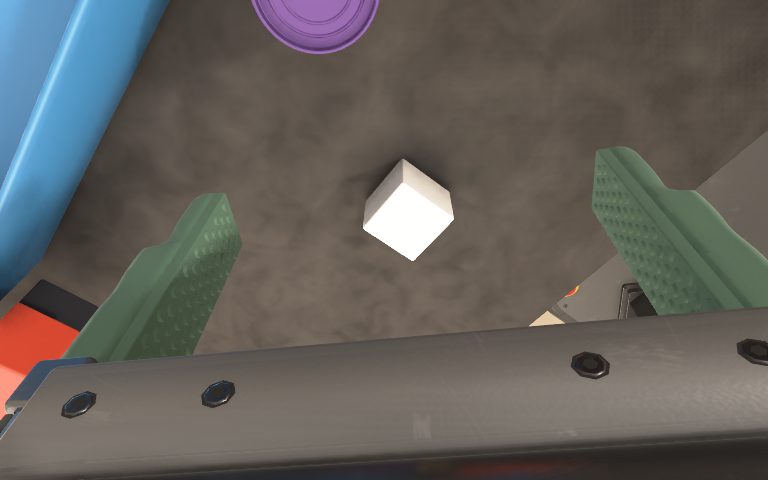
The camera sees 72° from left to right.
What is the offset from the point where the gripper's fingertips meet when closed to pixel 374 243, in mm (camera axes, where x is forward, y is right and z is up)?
(298, -16, -15)

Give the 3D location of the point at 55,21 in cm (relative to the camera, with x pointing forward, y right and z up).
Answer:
(36.5, -22.7, 15.1)

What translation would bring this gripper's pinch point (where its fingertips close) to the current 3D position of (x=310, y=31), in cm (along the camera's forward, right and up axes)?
(9.6, -4.3, 9.0)

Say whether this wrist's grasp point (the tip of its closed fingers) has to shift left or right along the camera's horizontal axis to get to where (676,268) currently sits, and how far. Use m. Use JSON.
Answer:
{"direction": "right", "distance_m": 0.052}

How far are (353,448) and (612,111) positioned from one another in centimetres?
39.3

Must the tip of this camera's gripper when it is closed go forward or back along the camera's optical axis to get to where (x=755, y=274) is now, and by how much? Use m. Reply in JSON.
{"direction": "back", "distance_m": 0.066}

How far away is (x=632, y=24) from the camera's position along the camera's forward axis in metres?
0.361

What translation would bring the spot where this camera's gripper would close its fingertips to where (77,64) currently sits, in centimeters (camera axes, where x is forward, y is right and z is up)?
(11.0, -16.6, 7.8)

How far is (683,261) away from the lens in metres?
0.106

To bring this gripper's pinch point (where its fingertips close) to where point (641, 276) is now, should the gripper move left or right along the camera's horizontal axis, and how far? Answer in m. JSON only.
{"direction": "right", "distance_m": 0.055}

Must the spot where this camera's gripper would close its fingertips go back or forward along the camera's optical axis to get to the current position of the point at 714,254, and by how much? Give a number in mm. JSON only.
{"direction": "back", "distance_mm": 60}

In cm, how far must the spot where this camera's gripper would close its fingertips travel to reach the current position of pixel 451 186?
27.3

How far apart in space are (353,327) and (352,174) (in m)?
0.163

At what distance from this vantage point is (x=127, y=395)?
76mm

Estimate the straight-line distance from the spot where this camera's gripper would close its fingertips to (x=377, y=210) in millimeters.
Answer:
231

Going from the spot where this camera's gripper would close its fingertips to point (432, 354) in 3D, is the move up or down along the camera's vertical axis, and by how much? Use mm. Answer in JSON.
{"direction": "down", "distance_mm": 28}

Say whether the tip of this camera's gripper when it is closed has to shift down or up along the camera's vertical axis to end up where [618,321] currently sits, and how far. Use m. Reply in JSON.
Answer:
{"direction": "down", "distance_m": 0.024}

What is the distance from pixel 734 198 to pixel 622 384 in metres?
1.072

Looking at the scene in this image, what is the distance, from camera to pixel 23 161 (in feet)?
0.939

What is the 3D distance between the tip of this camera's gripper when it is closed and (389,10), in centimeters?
24.4
